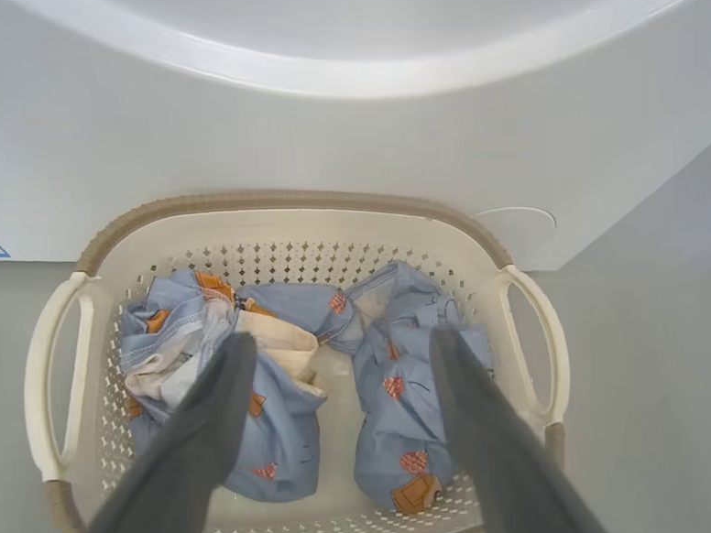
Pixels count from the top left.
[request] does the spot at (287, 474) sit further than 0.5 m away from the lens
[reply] No.
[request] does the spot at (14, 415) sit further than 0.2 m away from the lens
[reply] Yes.
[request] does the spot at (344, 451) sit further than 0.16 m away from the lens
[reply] Yes.
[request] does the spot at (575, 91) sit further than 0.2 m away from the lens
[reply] Yes.
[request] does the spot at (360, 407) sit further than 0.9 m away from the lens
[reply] No.
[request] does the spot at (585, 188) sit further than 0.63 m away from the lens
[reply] No.
